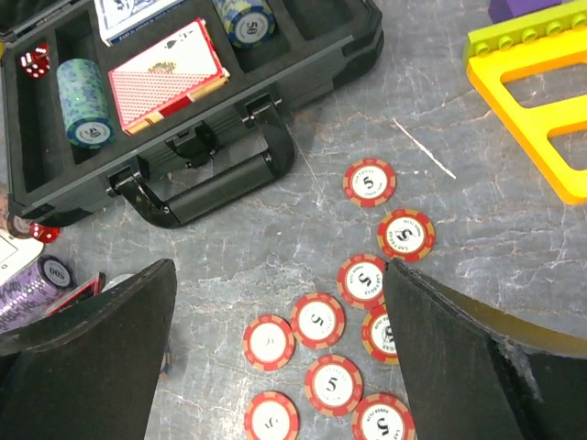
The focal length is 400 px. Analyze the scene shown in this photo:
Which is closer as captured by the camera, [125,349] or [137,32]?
[125,349]

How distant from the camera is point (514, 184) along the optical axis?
0.28m

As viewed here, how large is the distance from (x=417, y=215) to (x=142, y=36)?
27.7cm

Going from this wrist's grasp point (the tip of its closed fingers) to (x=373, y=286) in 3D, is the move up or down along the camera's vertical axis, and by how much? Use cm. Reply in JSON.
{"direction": "down", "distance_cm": 3.0}

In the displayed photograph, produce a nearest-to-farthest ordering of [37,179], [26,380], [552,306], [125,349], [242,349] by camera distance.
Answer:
[26,380]
[125,349]
[552,306]
[242,349]
[37,179]

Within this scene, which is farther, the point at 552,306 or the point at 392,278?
the point at 552,306

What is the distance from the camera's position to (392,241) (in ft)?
0.95

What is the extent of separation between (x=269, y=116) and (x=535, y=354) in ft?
0.85

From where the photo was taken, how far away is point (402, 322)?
12.7cm

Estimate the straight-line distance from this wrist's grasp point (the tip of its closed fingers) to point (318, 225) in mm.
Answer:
163

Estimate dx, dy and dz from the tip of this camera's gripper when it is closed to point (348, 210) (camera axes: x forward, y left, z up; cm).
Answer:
(15.8, -4.8, 2.5)

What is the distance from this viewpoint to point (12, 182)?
12.95 inches

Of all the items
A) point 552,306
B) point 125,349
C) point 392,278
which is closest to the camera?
point 125,349

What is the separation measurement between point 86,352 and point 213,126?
0.819ft

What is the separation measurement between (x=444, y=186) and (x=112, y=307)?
10.11 inches

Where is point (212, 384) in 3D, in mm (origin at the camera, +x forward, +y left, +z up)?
(295, 61, -124)

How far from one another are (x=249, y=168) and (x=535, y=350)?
265 millimetres

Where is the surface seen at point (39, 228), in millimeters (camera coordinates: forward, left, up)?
(362, 237, -8)

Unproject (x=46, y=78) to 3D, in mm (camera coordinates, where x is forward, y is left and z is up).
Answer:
(397, 253, 145)

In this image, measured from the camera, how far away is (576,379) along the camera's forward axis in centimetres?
5.2

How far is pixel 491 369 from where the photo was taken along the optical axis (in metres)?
0.07

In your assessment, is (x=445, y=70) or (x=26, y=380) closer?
(x=26, y=380)

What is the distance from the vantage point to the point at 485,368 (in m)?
0.07

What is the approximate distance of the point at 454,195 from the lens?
11.44 inches

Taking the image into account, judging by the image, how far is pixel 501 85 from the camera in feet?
0.95

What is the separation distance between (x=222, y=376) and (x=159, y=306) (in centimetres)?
19.2

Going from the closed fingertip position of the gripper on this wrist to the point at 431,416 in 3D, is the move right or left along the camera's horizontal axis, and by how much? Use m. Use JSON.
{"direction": "right", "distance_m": 0.041}
